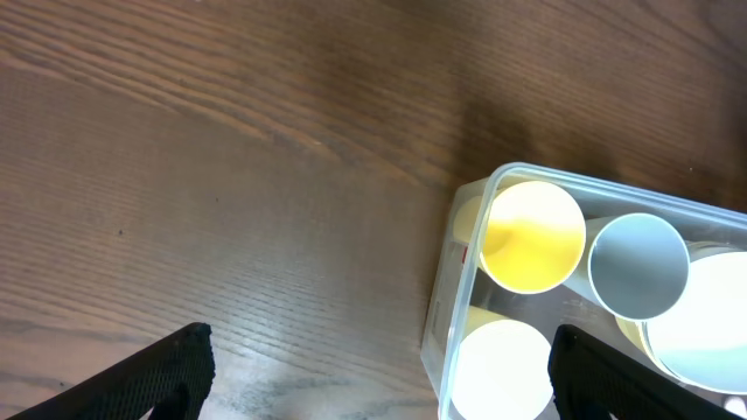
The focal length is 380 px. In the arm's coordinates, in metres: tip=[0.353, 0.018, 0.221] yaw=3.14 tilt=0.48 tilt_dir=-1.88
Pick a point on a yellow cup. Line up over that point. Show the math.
Yellow cup: at (535, 232)
Going straight down, the gripper lands at: (333, 248)
Error right in the image: about 0.158 m
Error up in the image: about 0.017 m
Image right, in the arm's axes = (cos(yaw), sin(yaw)) = (cos(3.14), sin(3.14)) = (-1.000, 0.002)
Image up, in the arm's axes = (-sin(yaw), cos(yaw)) = (-0.002, -1.000)
Move = error right * image right + error up * image up = 0.158 * (-1.000, 0.002) + 0.017 * (-0.002, -1.000) = (-0.158, -0.017) m
Goal = tip + move = (0.353, 0.018) + (-0.158, -0.017) = (0.195, 0.001) m
Distance to move = sqrt((-0.158)^2 + (-0.017)^2) = 0.159 m
Lined up before moving (within 0.02 m)? 0.159 >= 0.02, so no
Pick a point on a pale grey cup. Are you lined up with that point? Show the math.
Pale grey cup: at (632, 273)
Going straight down, the gripper lands at: (333, 248)
Error right in the image: about 0.230 m
Error up in the image: about -0.014 m
Image right, in the arm's axes = (cos(yaw), sin(yaw)) = (cos(3.14), sin(3.14)) = (-1.000, 0.002)
Image up, in the arm's axes = (-sin(yaw), cos(yaw)) = (-0.002, -1.000)
Move = error right * image right + error up * image up = 0.230 * (-1.000, 0.002) + (-0.014) * (-0.002, -1.000) = (-0.230, 0.014) m
Goal = tip + move = (0.353, 0.018) + (-0.230, 0.014) = (0.123, 0.032) m
Distance to move = sqrt((-0.230)^2 + 0.014^2) = 0.230 m
Lined up (within 0.02 m)? 0.230 >= 0.02, so no
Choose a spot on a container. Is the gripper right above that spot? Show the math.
Container: at (706, 223)
Going straight down, the gripper lands at: (333, 248)
Error right in the image: about 0.264 m
Error up in the image: about 0.026 m
Image right, in the arm's axes = (cos(yaw), sin(yaw)) = (cos(3.14), sin(3.14)) = (-1.000, 0.002)
Image up, in the arm's axes = (-sin(yaw), cos(yaw)) = (-0.002, -1.000)
Move = error right * image right + error up * image up = 0.264 * (-1.000, 0.002) + 0.026 * (-0.002, -1.000) = (-0.264, -0.025) m
Goal = tip + move = (0.353, 0.018) + (-0.264, -0.025) = (0.089, -0.007) m
Distance to move = sqrt((-0.264)^2 + (-0.025)^2) = 0.265 m
Lined up (within 0.02 m)? 0.265 >= 0.02, so no
